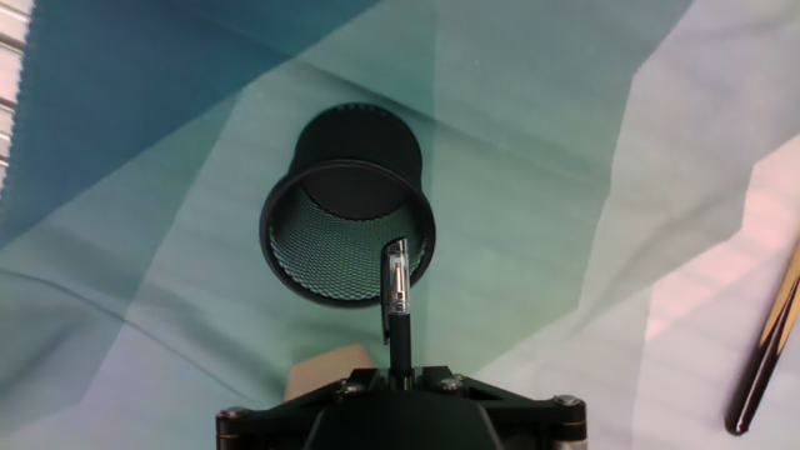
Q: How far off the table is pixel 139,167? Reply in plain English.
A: It's 0.000m up.
